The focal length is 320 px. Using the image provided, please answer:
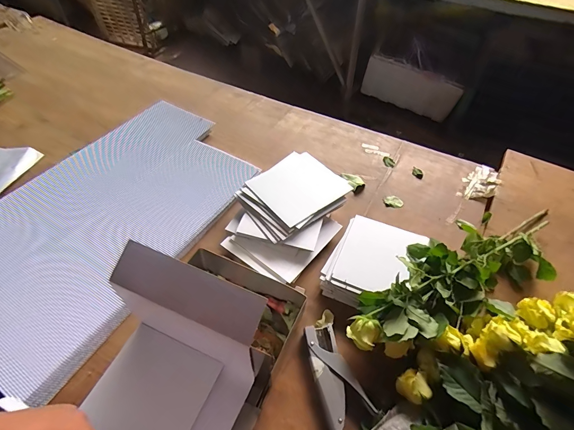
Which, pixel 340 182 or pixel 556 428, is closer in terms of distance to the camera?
pixel 556 428

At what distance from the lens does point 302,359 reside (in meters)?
0.53

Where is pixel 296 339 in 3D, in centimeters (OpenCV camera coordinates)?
(1.6, 21.1, 54.4)

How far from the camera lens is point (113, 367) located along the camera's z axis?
49.3 centimetres

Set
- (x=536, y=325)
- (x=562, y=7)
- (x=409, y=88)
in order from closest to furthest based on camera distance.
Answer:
(x=536, y=325) < (x=562, y=7) < (x=409, y=88)

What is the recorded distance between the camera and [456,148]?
2002 mm

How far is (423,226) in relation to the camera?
70.8 centimetres

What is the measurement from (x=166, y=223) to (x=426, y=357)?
0.78 metres

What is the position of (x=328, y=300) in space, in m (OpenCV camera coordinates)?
(0.077, 0.158, 0.591)

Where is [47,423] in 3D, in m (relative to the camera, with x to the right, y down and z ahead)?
(-0.223, 0.195, 0.299)

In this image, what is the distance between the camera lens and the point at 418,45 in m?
1.76

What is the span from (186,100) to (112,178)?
498 mm

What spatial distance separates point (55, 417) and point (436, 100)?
85.04 inches

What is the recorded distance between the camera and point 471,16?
1588 mm

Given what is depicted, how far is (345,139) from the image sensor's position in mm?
890

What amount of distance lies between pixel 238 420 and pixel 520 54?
6.523 ft

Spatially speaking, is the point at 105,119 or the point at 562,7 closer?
the point at 105,119

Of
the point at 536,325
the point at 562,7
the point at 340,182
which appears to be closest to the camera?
the point at 536,325

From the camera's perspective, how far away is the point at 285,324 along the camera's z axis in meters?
0.54

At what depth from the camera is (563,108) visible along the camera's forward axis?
160.8cm

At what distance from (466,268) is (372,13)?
5.998 ft

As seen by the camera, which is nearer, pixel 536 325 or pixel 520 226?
pixel 536 325

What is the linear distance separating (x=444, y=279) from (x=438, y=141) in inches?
68.51
